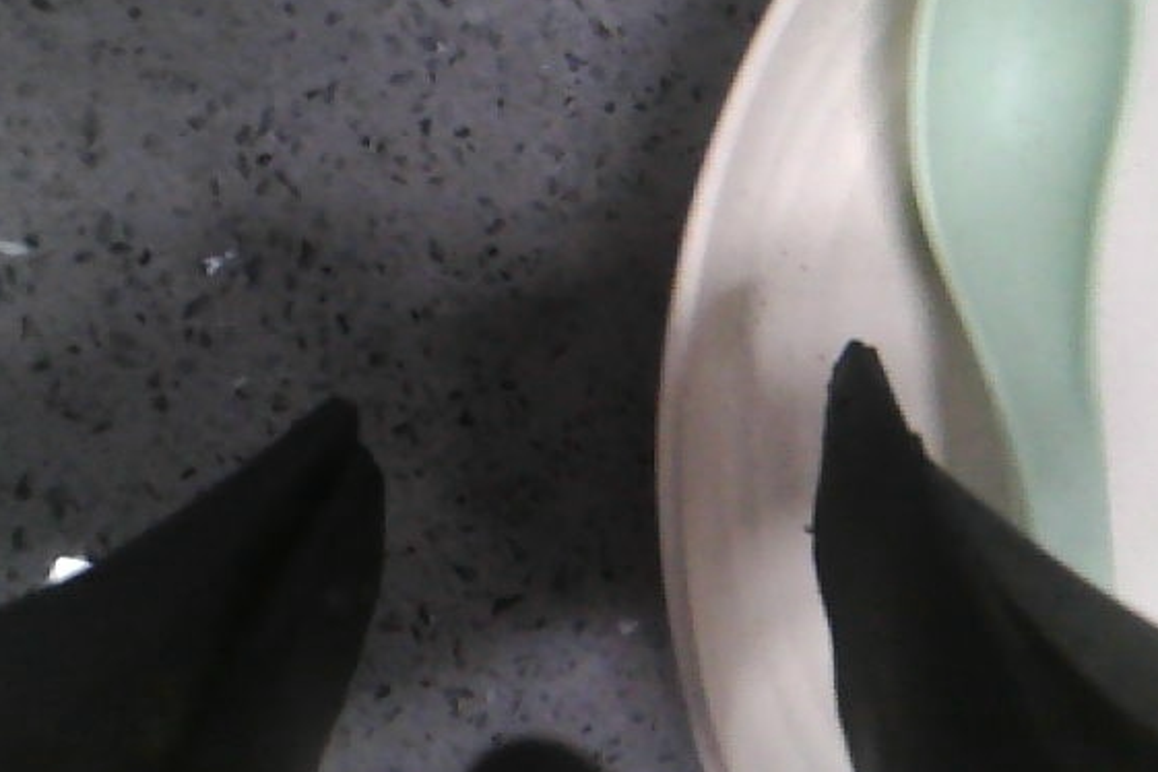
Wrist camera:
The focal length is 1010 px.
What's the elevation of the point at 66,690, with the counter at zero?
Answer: Its height is 7.9 centimetres.
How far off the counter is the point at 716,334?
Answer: It's 1.9 centimetres up.
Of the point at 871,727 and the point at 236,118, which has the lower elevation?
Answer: The point at 236,118 is lower.
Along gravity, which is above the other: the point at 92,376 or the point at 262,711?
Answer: It's the point at 262,711.
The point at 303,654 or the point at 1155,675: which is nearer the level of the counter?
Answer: The point at 303,654 is lower.
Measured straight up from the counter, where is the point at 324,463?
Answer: Its height is 4.6 centimetres.
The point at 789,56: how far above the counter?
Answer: Its height is 2.5 centimetres.
